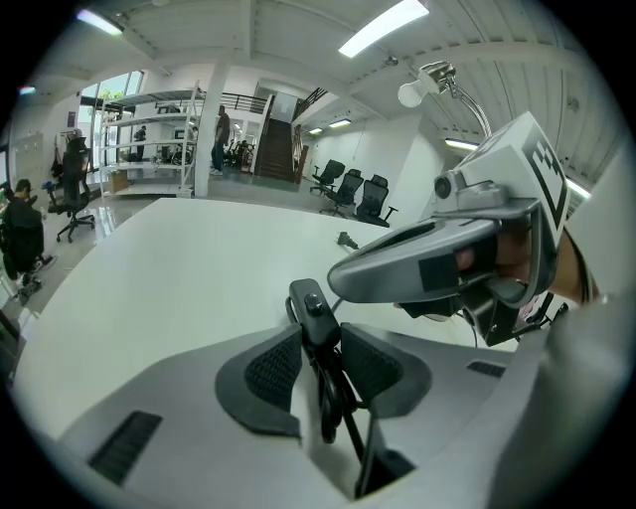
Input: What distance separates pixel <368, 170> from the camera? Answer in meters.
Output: 3.360 m
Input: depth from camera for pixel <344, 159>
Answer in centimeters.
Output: 407.0 cm
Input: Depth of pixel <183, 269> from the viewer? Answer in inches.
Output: 5.8 in
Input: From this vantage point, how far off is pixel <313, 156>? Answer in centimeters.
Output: 538.3 cm
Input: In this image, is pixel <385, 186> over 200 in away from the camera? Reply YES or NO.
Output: NO
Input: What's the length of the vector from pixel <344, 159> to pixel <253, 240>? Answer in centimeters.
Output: 483.2 cm
